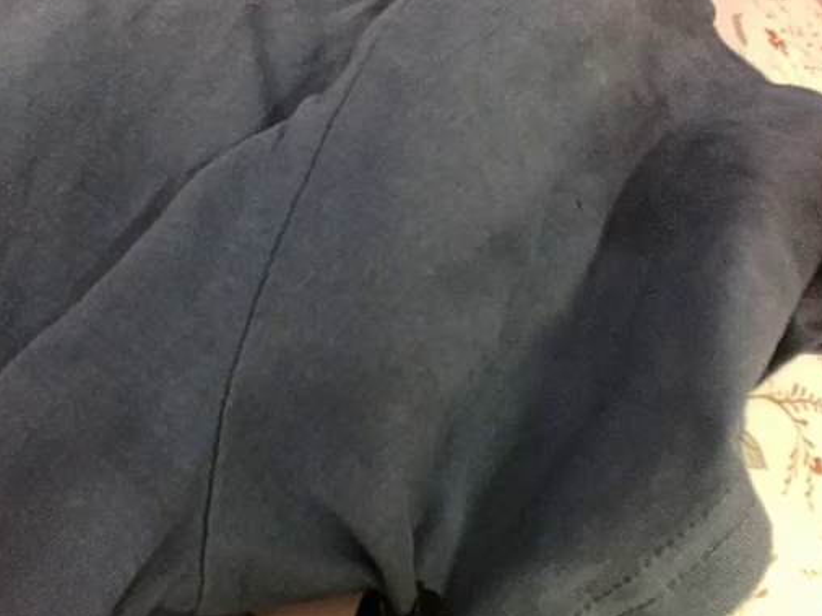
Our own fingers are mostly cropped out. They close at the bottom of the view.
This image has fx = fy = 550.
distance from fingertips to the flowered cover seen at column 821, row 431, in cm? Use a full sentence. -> The flowered cover is located 15.4cm from the end effector's fingertips.
